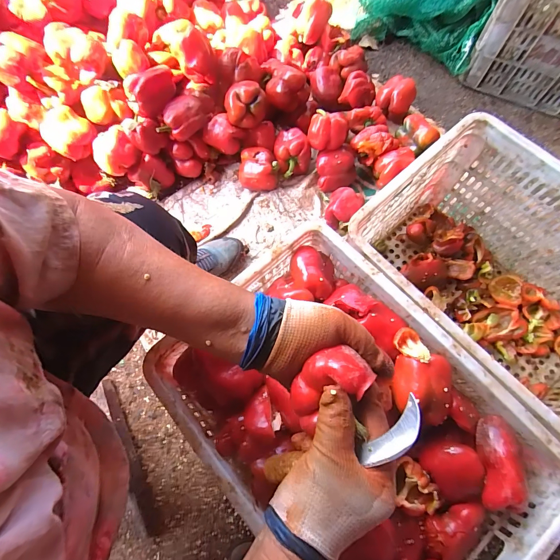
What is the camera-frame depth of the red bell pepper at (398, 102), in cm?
90.5
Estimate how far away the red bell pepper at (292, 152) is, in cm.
85.3
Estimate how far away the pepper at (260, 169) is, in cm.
85.2
